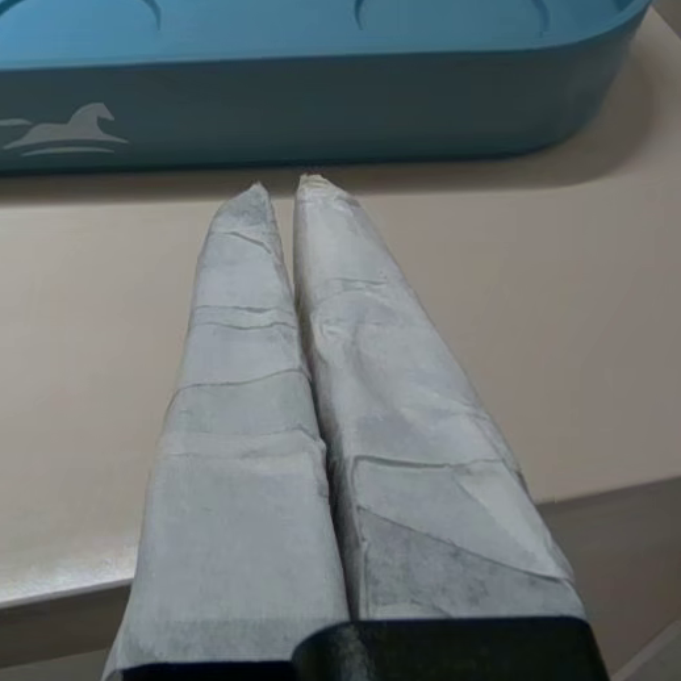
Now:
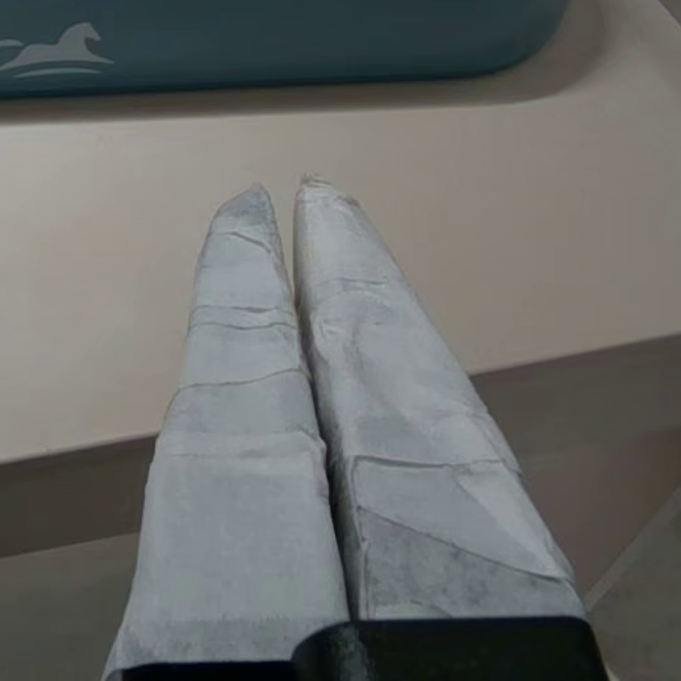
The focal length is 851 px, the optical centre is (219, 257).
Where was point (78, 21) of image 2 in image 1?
[90, 101]
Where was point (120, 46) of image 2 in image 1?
[134, 126]
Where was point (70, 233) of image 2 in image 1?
[81, 333]
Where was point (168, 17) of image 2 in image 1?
[188, 98]
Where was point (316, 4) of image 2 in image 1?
[347, 85]
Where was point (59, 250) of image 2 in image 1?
[69, 353]
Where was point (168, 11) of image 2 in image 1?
[188, 91]
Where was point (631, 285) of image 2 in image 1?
out of view
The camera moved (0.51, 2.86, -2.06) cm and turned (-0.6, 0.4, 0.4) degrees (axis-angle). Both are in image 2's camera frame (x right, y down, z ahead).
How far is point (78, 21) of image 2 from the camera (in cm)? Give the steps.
Same point in image 1: (90, 101)
Lens distortion: small
With the camera's turn undone = (90, 101) rotated by (0.6, -0.4, -0.4) degrees = (83, 93)
Disparity in y = 93 - 21 = 72 px
Pixels from centre = 93 - 257 = -164 px
Depth = (focal length · move down - pixels from centre · move ahead) / disparity = (851 · 2.86 - (-164) · (-2.06)) / 72 = (2433.86 - 337.84) / 72 = 2096.02 / 72 = 29.1 cm
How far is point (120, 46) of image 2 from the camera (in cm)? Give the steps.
Same point in image 1: (134, 126)
Lens distortion: small
With the camera's turn undone = (134, 126) rotated by (0.6, -0.4, -0.4) degrees = (127, 117)
Disparity in y = 117 - 46 = 71 px
Pixels from centre = 117 - 257 = -140 px
Depth = (focal length · move down - pixels from centre · move ahead) / disparity = (851 · 2.86 - (-140) · (-2.06)) / 71 = (2433.86 - 288.4) / 71 = 2145.46 / 71 = 30.2 cm
